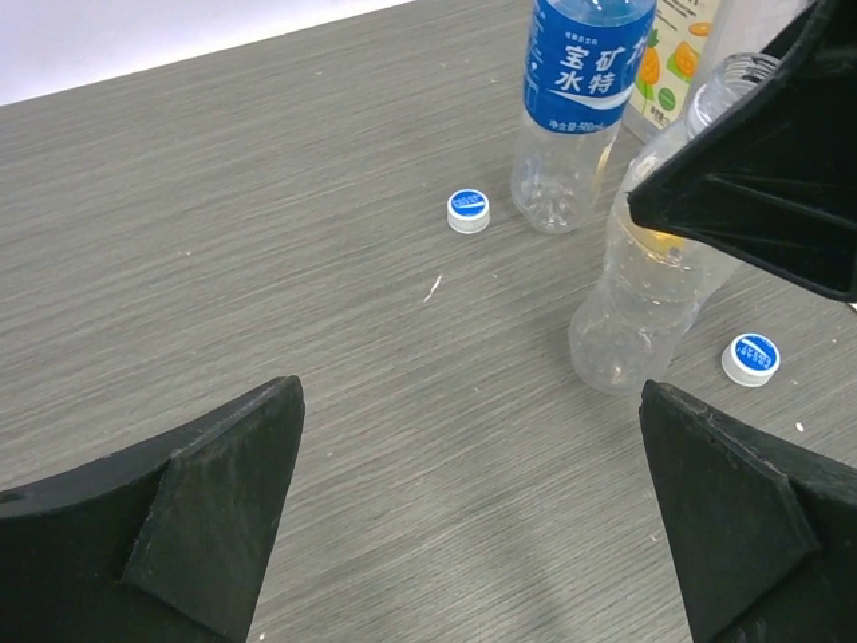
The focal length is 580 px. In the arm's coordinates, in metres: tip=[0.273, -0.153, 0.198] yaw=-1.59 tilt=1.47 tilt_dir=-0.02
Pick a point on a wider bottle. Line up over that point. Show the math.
Wider bottle: at (588, 34)
Where the gripper would land: (473, 556)
Error right in the image ≈ 0.055 m
Error up in the image ≈ 0.199 m
Image right, in the arm's axes = (cos(yaw), sin(yaw)) = (cos(-1.59), sin(-1.59)) = (-0.019, -1.000)
Image up, in the arm's axes = (-sin(yaw), cos(yaw)) = (1.000, -0.019)
Move = error right × image right + error up × image up = 0.055 × (-0.019, -1.000) + 0.199 × (1.000, -0.019) = (0.198, -0.059) m
New position = tip + move = (0.273, -0.153) + (0.198, -0.059) = (0.471, -0.212) m
Length of the move = √(0.198² + (-0.059)²) = 0.207 m
Lined up to begin with (within 0.02 m)? 0.207 ≥ 0.02, so no
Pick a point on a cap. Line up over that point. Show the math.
Cap: at (466, 204)
Where the gripper would land: (473, 556)
Error right in the image ≈ -0.005 m
Error up in the image ≈ 0.230 m
Image right, in the arm's axes = (cos(yaw), sin(yaw)) = (cos(-1.59), sin(-1.59)) = (-0.019, -1.000)
Image up, in the arm's axes = (-sin(yaw), cos(yaw)) = (1.000, -0.019)
Move = error right × image right + error up × image up = -0.005 × (-0.019, -1.000) + 0.230 × (1.000, -0.019) = (0.230, 0.001) m
New position = tip + move = (0.273, -0.153) + (0.230, 0.001) = (0.503, -0.152) m
Length of the move = √(0.230² + 0.001²) = 0.230 m
Lined up to begin with (within 0.02 m)? 0.230 ≥ 0.02, so no
